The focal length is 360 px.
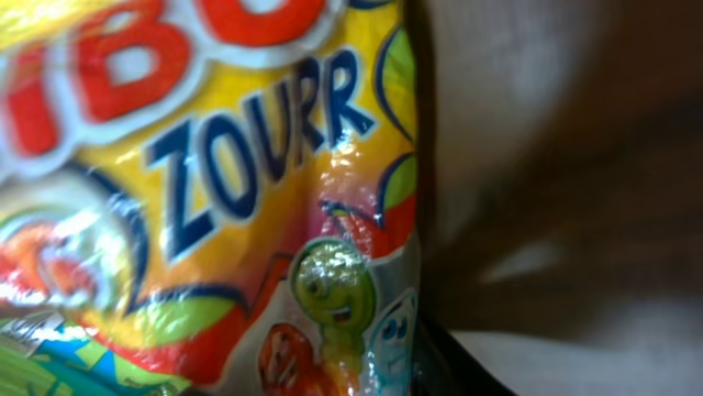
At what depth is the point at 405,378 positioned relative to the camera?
7.1 cm

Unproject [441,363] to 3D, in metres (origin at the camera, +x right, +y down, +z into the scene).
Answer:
(0.017, 0.031, 0.065)

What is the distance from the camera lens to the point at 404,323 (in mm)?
70

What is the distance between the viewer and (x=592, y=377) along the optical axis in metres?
0.084

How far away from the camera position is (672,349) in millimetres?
73

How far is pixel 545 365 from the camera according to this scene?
0.294ft

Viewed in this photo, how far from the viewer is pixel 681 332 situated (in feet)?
0.232

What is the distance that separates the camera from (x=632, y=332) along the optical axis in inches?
2.98

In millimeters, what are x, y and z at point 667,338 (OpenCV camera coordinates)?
(65, 29, 72)

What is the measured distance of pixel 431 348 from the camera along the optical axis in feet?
0.233

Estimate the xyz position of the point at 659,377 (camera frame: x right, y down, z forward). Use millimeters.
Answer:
(67, 39, 76)

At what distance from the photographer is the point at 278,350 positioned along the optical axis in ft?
0.205
